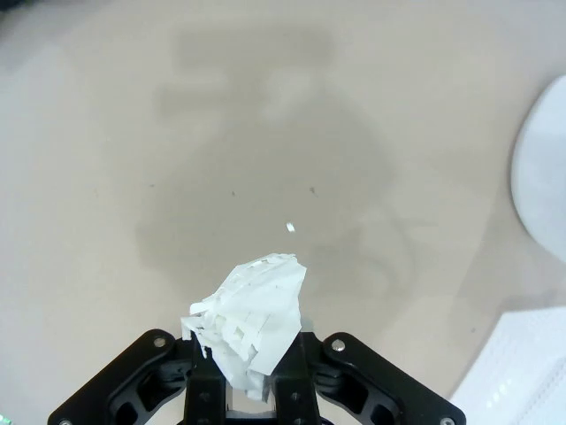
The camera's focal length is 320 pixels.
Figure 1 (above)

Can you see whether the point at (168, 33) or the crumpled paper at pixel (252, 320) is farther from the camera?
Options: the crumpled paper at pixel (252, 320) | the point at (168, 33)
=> the point at (168, 33)
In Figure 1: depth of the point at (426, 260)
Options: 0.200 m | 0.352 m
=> 0.200 m
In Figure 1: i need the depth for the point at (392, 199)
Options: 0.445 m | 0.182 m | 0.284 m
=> 0.182 m
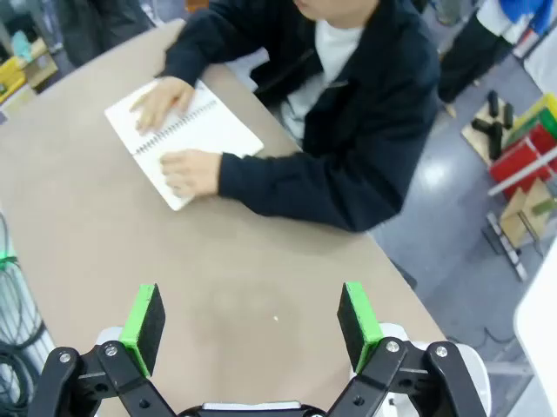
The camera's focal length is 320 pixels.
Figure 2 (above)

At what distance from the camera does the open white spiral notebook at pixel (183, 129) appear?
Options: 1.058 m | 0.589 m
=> 0.589 m
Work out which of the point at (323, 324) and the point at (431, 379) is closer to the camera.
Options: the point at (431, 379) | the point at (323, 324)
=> the point at (431, 379)
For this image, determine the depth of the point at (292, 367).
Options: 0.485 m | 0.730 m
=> 0.485 m
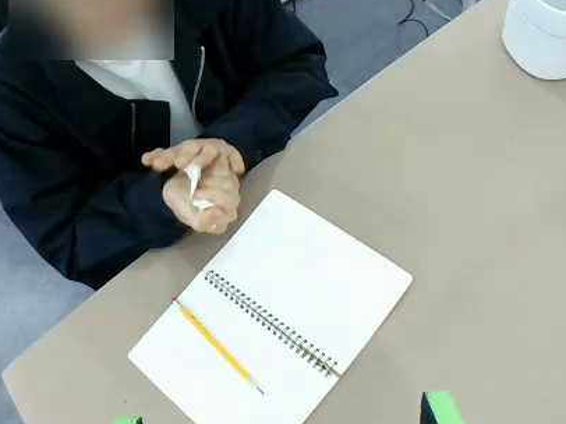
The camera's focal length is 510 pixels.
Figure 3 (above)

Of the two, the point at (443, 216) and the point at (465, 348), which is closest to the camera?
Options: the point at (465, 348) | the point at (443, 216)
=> the point at (465, 348)
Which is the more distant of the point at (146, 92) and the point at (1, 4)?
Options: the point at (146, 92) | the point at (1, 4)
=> the point at (1, 4)
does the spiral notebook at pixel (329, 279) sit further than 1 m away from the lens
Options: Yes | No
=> No
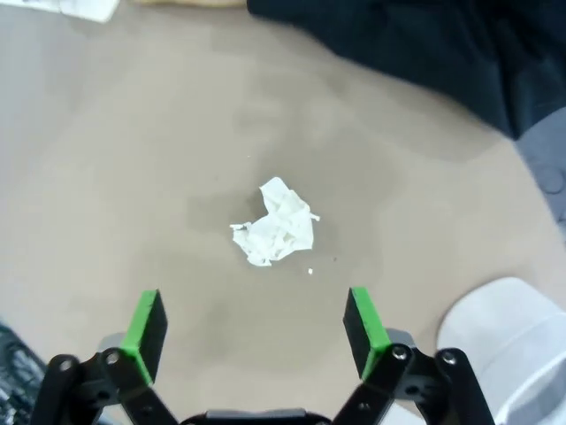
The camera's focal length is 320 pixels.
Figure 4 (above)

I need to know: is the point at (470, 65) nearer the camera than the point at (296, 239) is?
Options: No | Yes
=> Yes
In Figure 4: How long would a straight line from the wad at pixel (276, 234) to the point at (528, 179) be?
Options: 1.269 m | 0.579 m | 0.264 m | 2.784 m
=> 0.264 m
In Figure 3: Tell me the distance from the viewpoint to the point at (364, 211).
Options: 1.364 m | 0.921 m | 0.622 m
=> 0.622 m
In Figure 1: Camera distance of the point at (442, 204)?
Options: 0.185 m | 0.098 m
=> 0.185 m
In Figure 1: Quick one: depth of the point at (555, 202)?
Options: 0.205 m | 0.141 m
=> 0.141 m
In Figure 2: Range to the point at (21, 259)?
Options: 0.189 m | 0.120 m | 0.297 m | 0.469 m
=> 0.469 m
